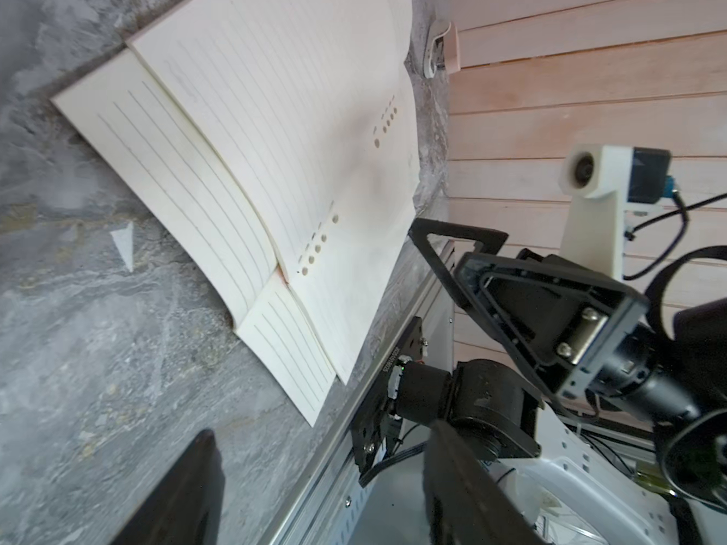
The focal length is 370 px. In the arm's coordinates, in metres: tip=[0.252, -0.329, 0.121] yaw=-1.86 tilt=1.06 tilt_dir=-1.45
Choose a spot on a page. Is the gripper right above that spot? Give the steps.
Page: at (117, 105)
Spot straight below the gripper: (105, 348)
Offset right in the image ≈ 0.006 m
Offset up in the image ≈ 0.092 m
Image right, in the arm's axes = (cos(yaw), sin(yaw)) = (cos(-1.86), sin(-1.86)) = (-0.285, -0.958)
Image up, in the arm's axes = (-sin(yaw), cos(yaw)) = (0.958, -0.285)
Move = offset right × image right + offset up × image up = 0.006 × (-0.285, -0.958) + 0.092 × (0.958, -0.285) = (0.086, -0.032) m
Goal = tip + move = (0.252, -0.329) + (0.086, -0.032) = (0.338, -0.361) m
Length of the move = √(0.086² + (-0.032)²) = 0.092 m
Lined up (within 0.02 m)? 0.092 ≥ 0.02, so no
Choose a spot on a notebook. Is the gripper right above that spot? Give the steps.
Notebook: at (248, 114)
Spot straight below the gripper: (105, 348)
Offset right in the image ≈ 0.071 m
Offset up in the image ≈ 0.097 m
Image right, in the arm's axes = (cos(yaw), sin(yaw)) = (cos(-1.86), sin(-1.86)) = (-0.285, -0.958)
Image up, in the arm's axes = (-sin(yaw), cos(yaw)) = (0.958, -0.285)
Move = offset right × image right + offset up × image up = 0.071 × (-0.285, -0.958) + 0.097 × (0.958, -0.285) = (0.073, -0.096) m
Goal = tip + move = (0.252, -0.329) + (0.073, -0.096) = (0.325, -0.425) m
Length of the move = √(0.073² + (-0.096)²) = 0.121 m
Lined up (within 0.02 m)? 0.121 ≥ 0.02, so no
